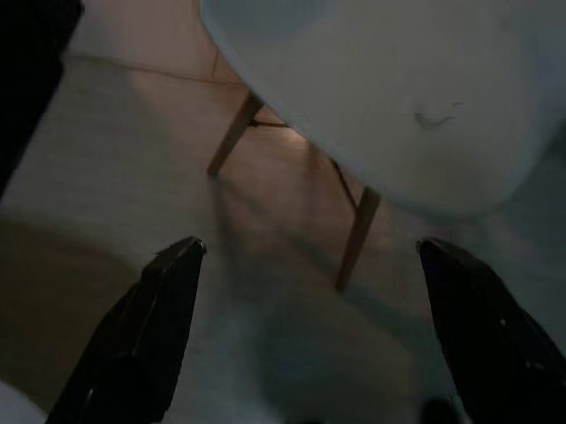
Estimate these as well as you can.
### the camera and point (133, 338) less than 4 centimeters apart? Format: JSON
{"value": false}

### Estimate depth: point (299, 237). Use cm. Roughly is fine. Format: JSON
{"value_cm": 75}

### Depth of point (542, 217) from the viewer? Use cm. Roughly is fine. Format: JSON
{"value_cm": 81}

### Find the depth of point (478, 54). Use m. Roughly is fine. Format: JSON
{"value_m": 0.38}

